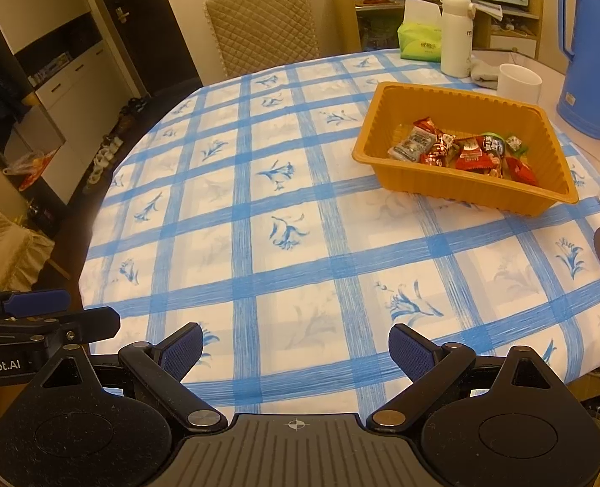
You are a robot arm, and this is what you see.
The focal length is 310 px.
Which of the spot at (x=278, y=166) and the spot at (x=99, y=24) is at the front, depth-wise? Tell me briefly.
The spot at (x=278, y=166) is closer to the camera.
From this vantage point, how far off is the spot at (x=260, y=317)? A rough figure will do. Tell me briefly.
Maybe 32 centimeters.
Is the spot at (x=228, y=361) farther from the camera than the spot at (x=225, y=88)?
No
Can you tell how far the spot at (x=242, y=304) is from the camera? A rough figure will do. Tell me briefly.
About 34 centimeters.
